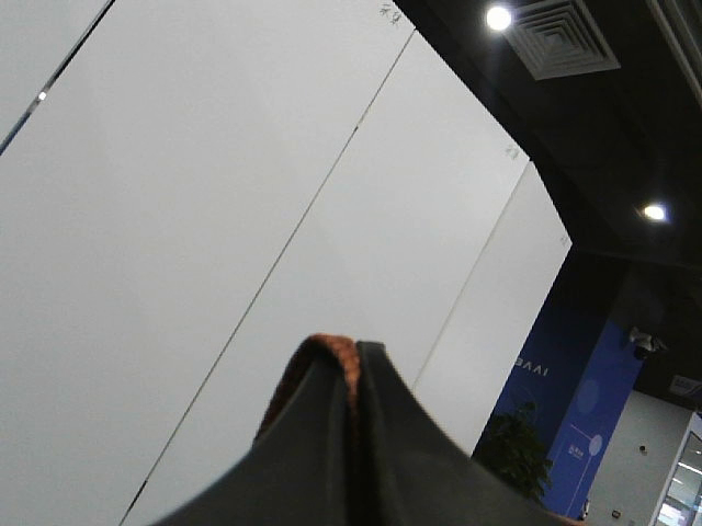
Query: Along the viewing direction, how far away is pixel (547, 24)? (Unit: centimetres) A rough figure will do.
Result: 282
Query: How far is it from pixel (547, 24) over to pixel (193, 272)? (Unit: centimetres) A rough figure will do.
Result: 262
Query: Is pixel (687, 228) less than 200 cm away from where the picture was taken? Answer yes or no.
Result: No
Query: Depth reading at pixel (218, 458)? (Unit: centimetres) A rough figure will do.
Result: 90
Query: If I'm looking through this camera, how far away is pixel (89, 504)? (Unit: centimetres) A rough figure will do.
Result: 80
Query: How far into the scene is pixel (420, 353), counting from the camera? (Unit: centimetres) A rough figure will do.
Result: 112
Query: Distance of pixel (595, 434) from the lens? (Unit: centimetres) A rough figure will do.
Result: 532
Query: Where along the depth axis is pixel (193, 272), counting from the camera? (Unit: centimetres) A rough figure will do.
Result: 85
